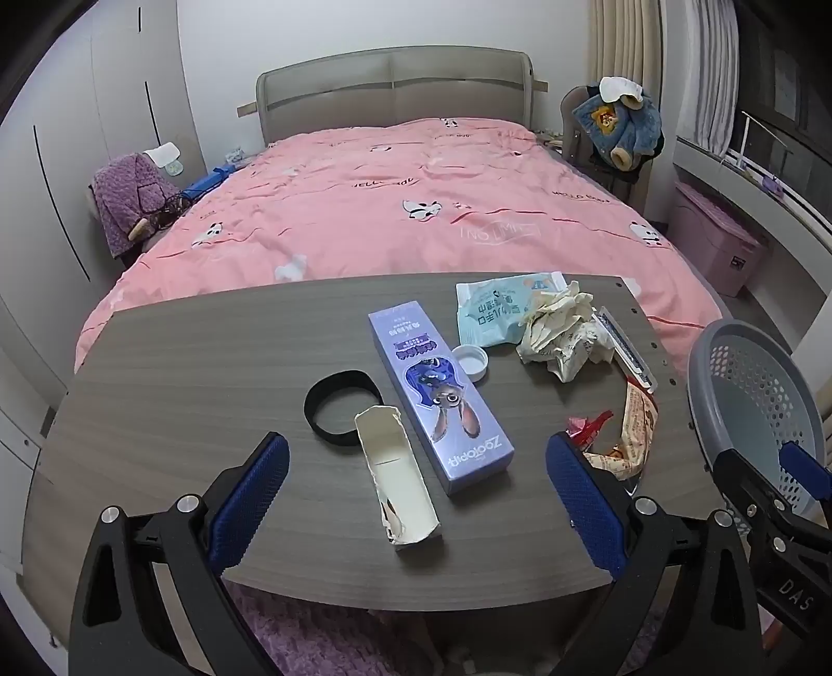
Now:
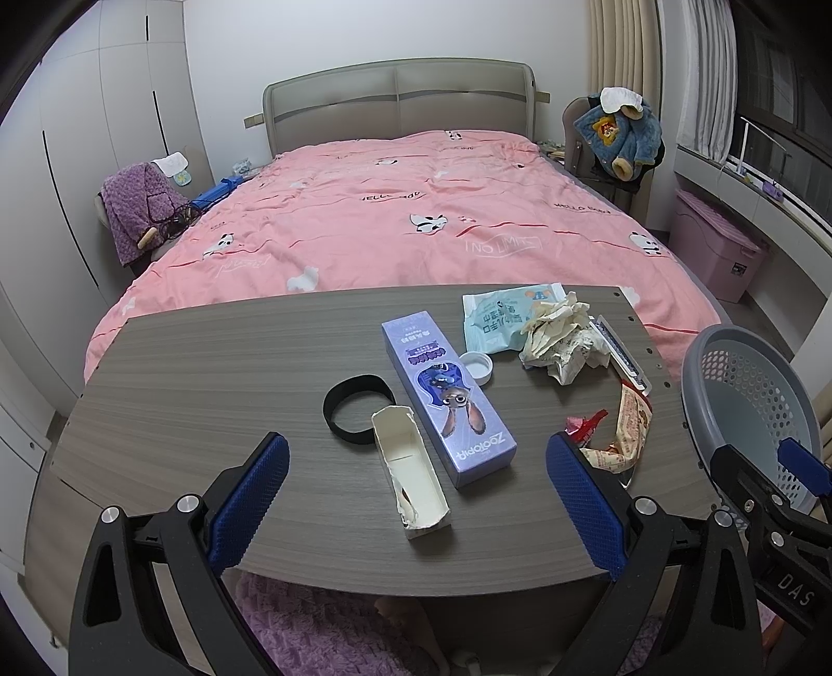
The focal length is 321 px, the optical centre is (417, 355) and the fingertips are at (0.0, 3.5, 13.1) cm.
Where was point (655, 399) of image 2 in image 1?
[661, 397]
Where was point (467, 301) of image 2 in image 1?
[461, 290]
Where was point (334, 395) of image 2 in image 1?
[317, 393]
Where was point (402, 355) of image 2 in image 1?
[390, 349]
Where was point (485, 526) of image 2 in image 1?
[479, 537]
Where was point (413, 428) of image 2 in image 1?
[400, 430]
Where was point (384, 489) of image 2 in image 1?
[369, 496]
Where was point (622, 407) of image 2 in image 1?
[627, 408]
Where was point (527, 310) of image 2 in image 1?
[525, 300]
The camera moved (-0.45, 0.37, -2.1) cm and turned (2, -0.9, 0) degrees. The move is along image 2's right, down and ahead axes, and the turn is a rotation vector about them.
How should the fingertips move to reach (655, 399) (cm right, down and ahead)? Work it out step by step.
Same point in image 1: (661, 397)
Lens distortion: too large to triangulate
Depth by eye ≈ 23.7 cm
Right of the camera ≈ 22.3 cm
Down from the camera ≈ 4.1 cm
From the fingertips = (right, down, depth) − fingertips = (22.3, 4.1, 23.7) − (0.0, 3.5, 13.1) = (22.3, 0.6, 10.6) cm
Between the fingers? no
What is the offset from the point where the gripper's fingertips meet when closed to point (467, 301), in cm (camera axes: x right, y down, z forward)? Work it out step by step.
Same point in image 1: (461, 290)
Lens distortion: small
With the camera's turn undone = (461, 290) rotated by (-2, 0.9, 0) degrees = (466, 301)
Parallax in x = 466 − 467 = -1 px, too small to triangulate
Depth by eye ≈ 31.7 cm
Right of the camera ≈ 5.1 cm
Down from the camera ≈ -5.4 cm
From the fingertips = (right, down, depth) − fingertips = (5.1, -5.4, 31.7) − (0.0, 3.5, 13.1) = (5.1, -8.9, 18.6) cm
Between the fingers? no
